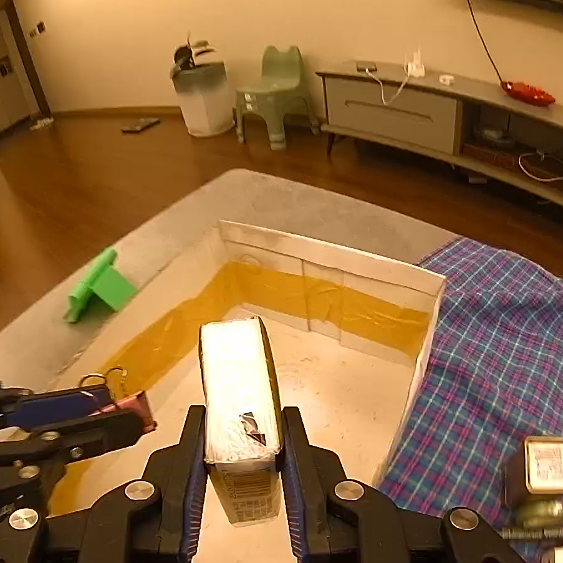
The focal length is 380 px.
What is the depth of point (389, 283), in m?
0.30
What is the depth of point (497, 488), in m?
0.25
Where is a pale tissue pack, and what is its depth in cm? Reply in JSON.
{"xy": [239, 388], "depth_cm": 11.3}
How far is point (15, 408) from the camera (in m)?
0.16
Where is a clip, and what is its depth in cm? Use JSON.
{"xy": [137, 404], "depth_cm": 17.7}
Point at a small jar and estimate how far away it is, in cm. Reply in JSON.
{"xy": [542, 515], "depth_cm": 19.1}
